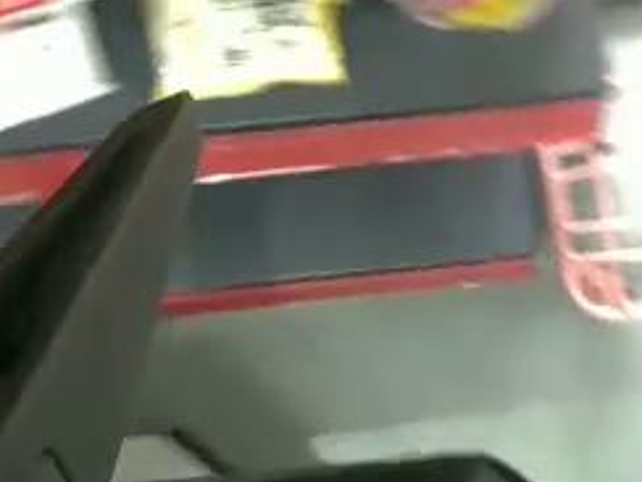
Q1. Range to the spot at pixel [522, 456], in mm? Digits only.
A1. 1083

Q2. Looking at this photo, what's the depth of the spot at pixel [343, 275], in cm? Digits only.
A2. 102.9

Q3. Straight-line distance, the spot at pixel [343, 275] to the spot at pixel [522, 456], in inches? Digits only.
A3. 12.8

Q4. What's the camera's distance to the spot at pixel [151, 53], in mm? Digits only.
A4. 662

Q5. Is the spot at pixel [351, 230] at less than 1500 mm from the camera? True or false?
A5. True.

